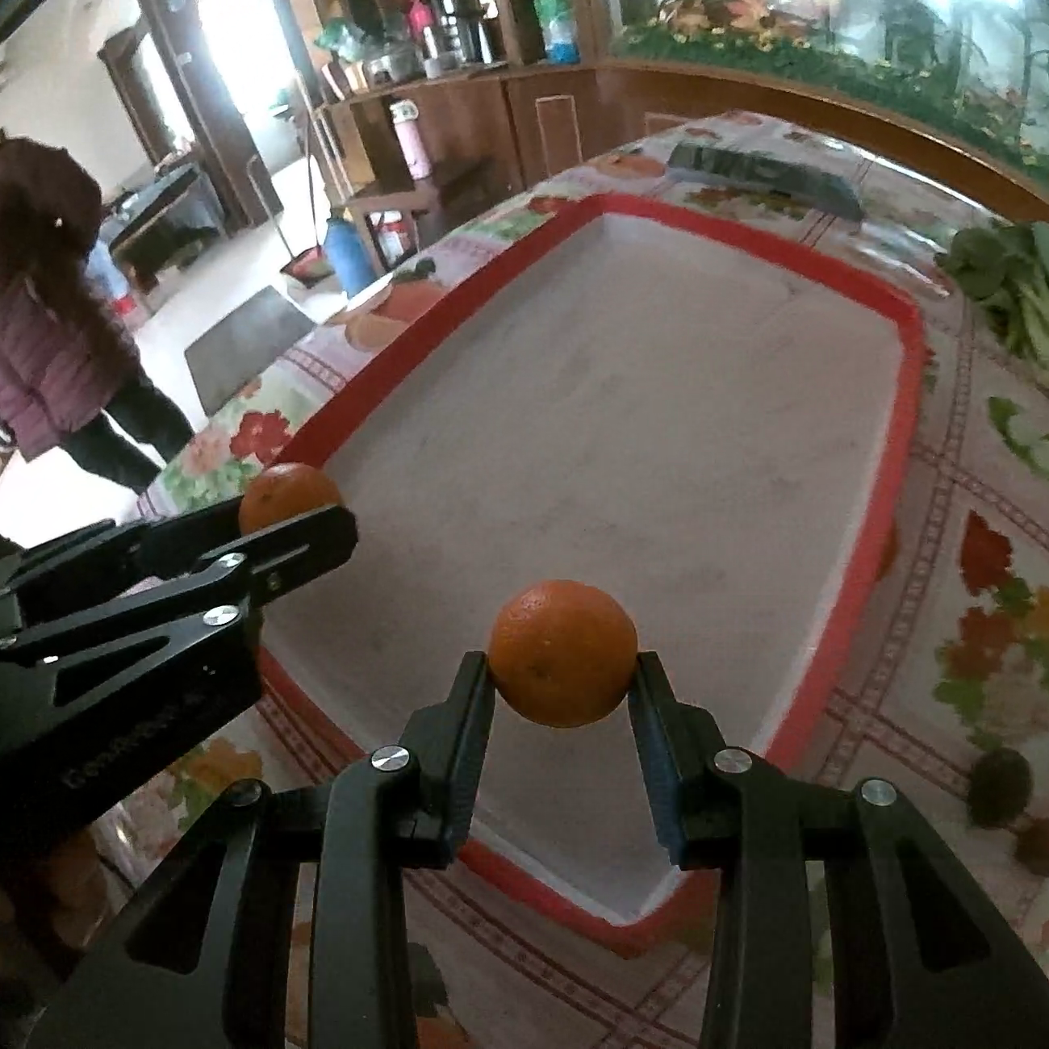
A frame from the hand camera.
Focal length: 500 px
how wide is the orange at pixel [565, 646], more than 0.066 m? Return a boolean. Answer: False
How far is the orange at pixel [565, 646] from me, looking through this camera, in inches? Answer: 4.1 in.
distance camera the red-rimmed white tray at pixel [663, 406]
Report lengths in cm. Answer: 19.5 cm.
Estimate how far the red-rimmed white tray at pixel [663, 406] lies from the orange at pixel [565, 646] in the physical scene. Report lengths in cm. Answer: 12.7 cm.
